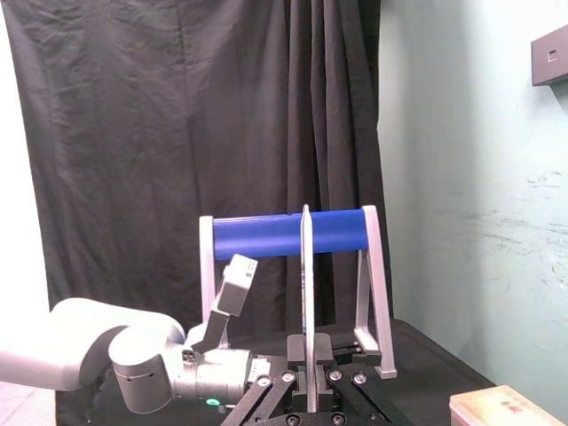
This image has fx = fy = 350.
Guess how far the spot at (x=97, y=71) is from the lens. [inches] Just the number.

51.2

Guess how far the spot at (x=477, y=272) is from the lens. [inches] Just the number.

36.7

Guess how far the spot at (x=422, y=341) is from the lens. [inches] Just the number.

27.0

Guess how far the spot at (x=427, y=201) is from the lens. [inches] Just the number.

44.5

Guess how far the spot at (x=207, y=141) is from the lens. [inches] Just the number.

49.7

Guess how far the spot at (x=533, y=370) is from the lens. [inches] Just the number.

30.9

